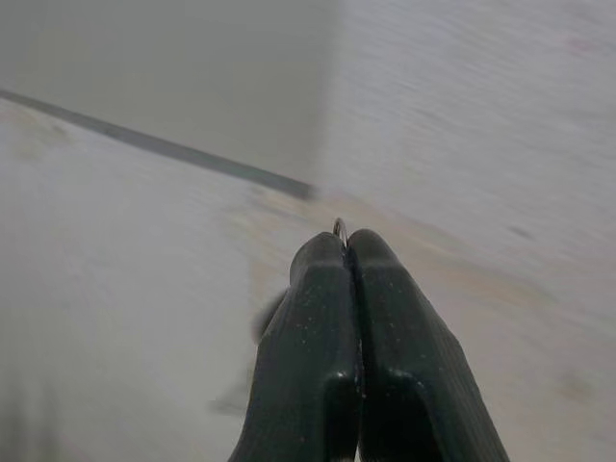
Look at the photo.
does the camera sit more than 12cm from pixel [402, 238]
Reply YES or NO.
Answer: YES
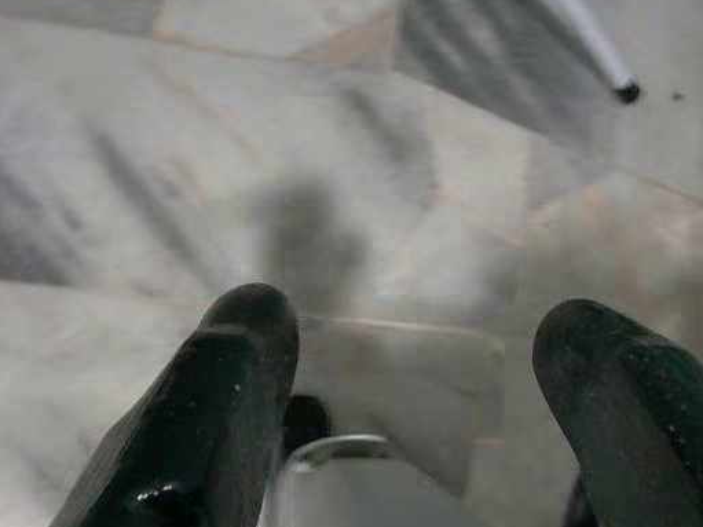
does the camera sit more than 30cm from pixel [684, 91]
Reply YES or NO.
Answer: YES
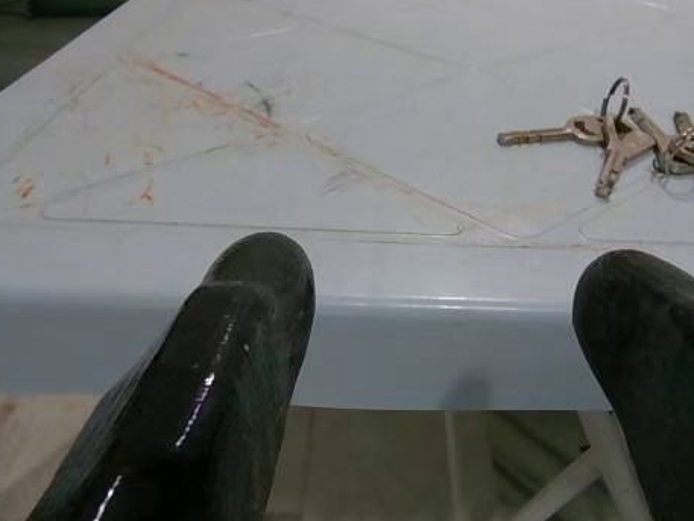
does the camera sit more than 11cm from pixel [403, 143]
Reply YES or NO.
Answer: YES
